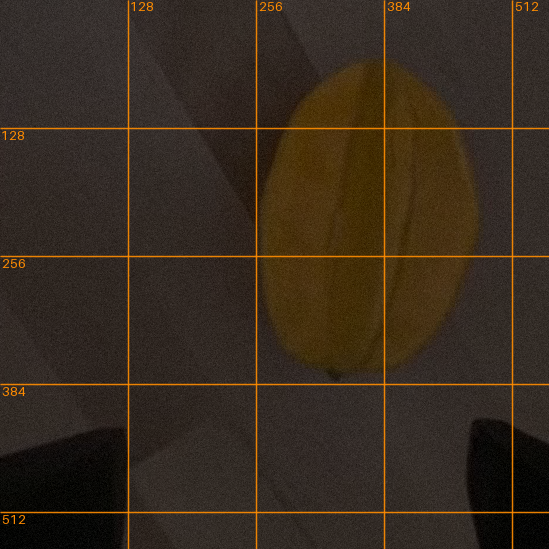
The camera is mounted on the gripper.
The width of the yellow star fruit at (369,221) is three inches.
